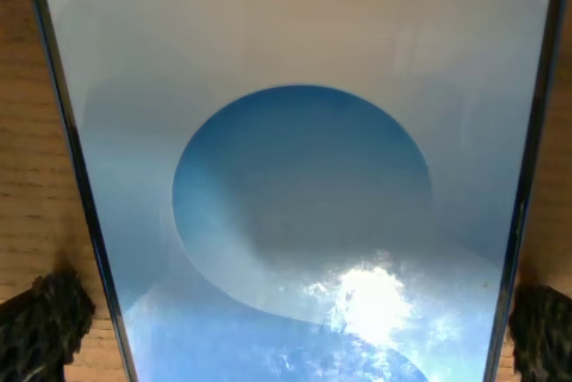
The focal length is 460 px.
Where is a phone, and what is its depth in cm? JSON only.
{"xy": [301, 42], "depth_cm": 6.6}
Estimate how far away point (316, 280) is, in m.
0.08
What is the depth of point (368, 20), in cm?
6.4
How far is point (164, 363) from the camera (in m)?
0.09
